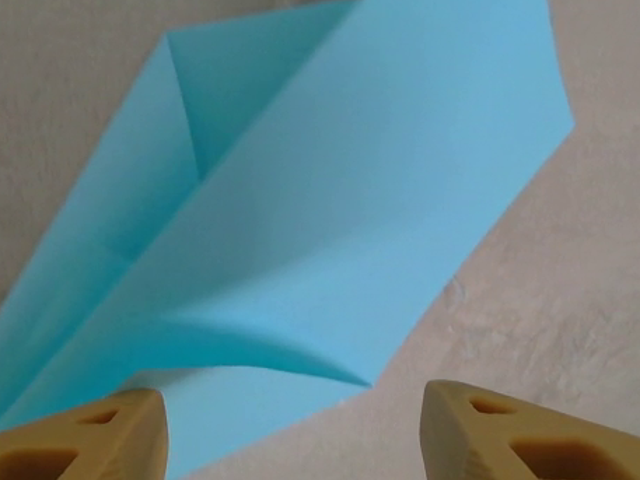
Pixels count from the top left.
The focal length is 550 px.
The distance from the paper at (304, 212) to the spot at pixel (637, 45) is 145 millimetres.
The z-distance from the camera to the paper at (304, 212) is 138 millimetres.
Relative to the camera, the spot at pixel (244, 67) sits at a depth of 123 millimetres.
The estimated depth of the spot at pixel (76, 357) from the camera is 115 millimetres.
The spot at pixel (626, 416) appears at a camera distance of 249 millimetres.
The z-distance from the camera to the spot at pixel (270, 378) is 146 millimetres.
